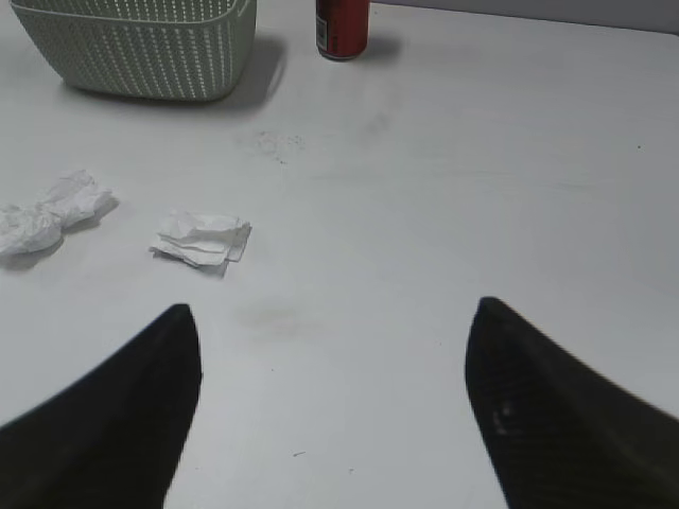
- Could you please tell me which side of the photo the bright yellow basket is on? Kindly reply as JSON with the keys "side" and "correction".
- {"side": "left", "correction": "The basket is grey-green, not bright yellow."}
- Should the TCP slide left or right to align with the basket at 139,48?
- left
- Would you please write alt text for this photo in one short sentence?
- Two dark gripper fingers reach over a pale tabletop with crumpled white tissues, a basket and a red object.
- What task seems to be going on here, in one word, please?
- Tidying
